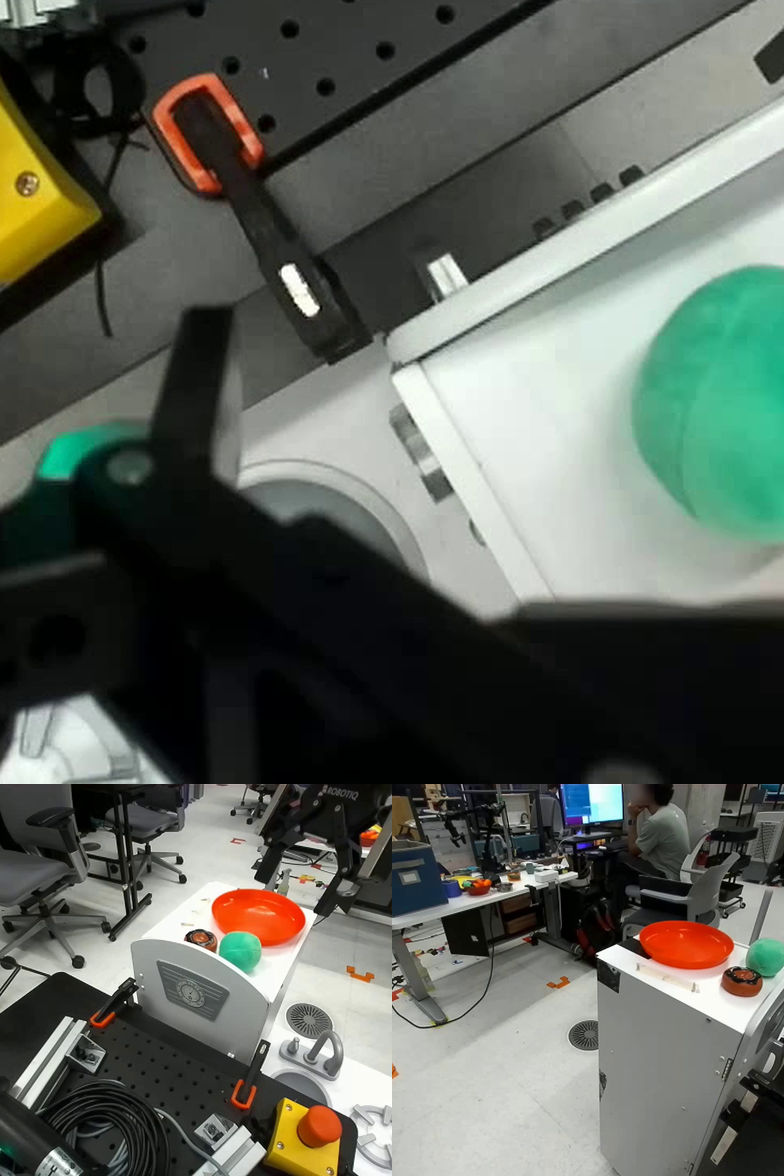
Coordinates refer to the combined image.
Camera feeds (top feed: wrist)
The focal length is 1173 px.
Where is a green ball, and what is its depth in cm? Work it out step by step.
Position in the image: (749, 405)
Edge pixels: (746, 267), (767, 544)
Span in pixels = √((767 - 746)² + (544 - 267)²) = 278 px
Actual span ≈ 6.3 cm
Depth = focal length · actual span / span in pixels = 1173 · 6.3 / 278 = 26.6 cm
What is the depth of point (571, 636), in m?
0.094
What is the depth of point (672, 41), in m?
0.433
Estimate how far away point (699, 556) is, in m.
0.311
